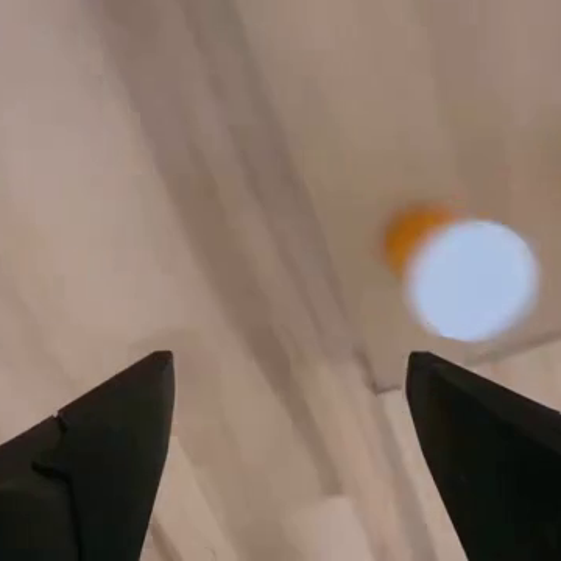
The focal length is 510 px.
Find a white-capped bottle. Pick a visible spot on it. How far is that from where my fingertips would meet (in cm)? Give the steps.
Where the fingertips would meet: pixel (297, 370), depth ≈ 10.9 cm
White-capped bottle: pixel (458, 273), depth ≈ 18.2 cm
Forward = object depth - fingertip depth = 18.2 - 10.9 = 7.3 cm
Right of the fingertips ≈ 6.5 cm
Down from the fingertips ≈ -2.2 cm
Total distance = √(forward² + right² + down²) = √(7.3² + 6.5² + (-2.2)²) = 10.0 cm
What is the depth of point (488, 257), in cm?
17.9
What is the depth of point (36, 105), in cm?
28.2
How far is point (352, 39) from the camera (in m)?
0.223
